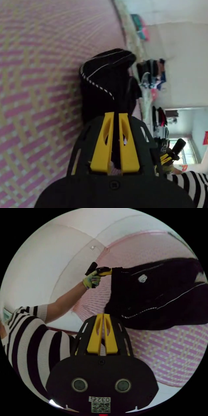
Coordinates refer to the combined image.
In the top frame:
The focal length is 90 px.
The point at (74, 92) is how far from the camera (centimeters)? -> From where the picture was taken, the point at (74, 92) is about 22.3 centimeters away.
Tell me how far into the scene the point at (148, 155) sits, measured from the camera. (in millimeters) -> The range from the camera to the point at (148, 155) is 61 millimeters.
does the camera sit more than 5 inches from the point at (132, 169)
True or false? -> false
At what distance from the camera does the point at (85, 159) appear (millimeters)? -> The point at (85, 159) has a depth from the camera of 65 millimeters.
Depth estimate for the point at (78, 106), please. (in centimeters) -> In this image, the depth of the point at (78, 106) is roughly 23.0 centimeters.
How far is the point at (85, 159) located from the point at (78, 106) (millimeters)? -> distance from the point at (85, 159) to the point at (78, 106) is roughly 175 millimeters
